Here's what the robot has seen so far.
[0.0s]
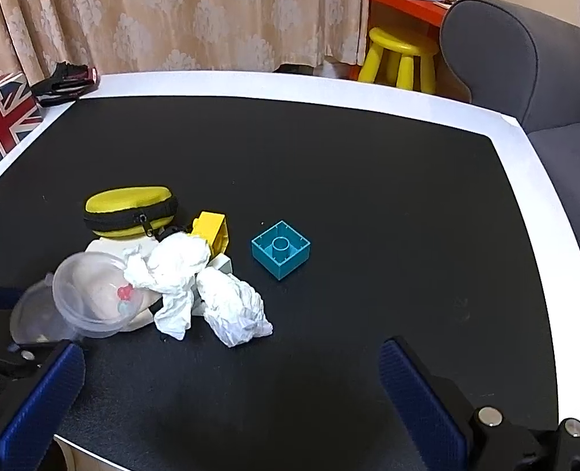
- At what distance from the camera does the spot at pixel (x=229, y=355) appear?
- about 8.9 inches
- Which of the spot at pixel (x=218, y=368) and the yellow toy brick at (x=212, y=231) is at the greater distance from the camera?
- the yellow toy brick at (x=212, y=231)
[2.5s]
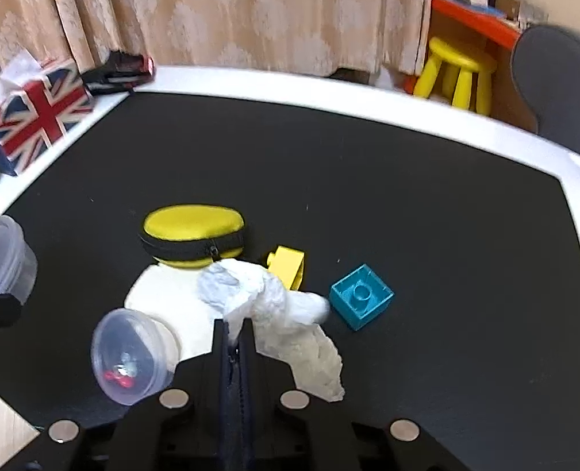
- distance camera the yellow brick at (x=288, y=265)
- about 9.4 inches
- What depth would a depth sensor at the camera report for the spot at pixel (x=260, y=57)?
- about 44.3 inches
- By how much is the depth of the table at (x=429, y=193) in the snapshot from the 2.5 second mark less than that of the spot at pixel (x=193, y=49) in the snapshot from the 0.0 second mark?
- 29.0 inches
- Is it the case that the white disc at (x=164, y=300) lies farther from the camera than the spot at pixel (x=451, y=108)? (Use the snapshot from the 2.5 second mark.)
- no
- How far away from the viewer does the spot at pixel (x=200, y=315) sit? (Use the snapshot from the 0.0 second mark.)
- about 9.5 inches
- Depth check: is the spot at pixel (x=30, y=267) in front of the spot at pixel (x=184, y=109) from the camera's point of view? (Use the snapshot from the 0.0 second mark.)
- yes
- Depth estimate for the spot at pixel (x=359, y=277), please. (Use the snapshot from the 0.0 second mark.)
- about 10.7 inches
